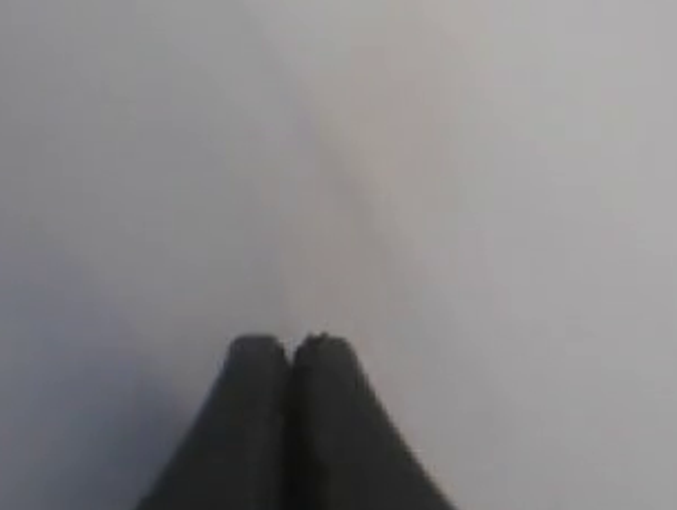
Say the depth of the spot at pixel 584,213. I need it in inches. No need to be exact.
7 in
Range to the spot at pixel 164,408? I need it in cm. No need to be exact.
14 cm
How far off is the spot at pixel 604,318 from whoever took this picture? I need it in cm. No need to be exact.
17 cm
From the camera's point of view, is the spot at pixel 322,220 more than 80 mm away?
yes
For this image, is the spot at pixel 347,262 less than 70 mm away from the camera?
no
